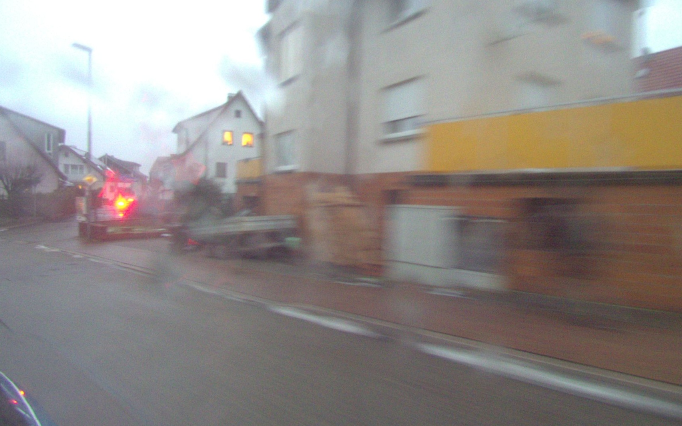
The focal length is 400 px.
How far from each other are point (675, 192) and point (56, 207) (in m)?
35.8

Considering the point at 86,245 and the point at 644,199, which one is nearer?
the point at 644,199

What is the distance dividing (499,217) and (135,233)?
1639cm

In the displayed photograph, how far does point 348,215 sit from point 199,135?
23147 mm

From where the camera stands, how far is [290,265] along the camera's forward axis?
9952 mm

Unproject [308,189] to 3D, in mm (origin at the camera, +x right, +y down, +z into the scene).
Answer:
(-894, -624, 10943)

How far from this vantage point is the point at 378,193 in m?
10.6

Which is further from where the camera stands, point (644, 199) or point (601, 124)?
point (601, 124)

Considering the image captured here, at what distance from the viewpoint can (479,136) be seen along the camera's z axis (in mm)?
6755

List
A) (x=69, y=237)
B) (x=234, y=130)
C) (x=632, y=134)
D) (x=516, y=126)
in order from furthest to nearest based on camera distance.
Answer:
(x=234, y=130)
(x=69, y=237)
(x=516, y=126)
(x=632, y=134)

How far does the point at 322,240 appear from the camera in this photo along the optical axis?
34.3ft

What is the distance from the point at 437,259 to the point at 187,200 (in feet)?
54.0

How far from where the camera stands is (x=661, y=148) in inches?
201

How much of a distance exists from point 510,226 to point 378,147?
16.5ft

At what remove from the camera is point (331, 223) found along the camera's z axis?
1015 centimetres

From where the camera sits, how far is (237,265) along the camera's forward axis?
1022cm

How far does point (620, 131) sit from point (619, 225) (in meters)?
1.94

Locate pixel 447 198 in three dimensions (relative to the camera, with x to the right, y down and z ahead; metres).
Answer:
(1.85, -0.25, 6.92)

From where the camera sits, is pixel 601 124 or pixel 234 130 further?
pixel 234 130

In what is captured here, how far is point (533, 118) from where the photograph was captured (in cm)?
615

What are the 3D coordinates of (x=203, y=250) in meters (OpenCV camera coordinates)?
(-4.02, 1.07, 11.70)

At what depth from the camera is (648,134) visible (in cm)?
519

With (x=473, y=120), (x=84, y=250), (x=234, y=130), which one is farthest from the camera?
(x=234, y=130)
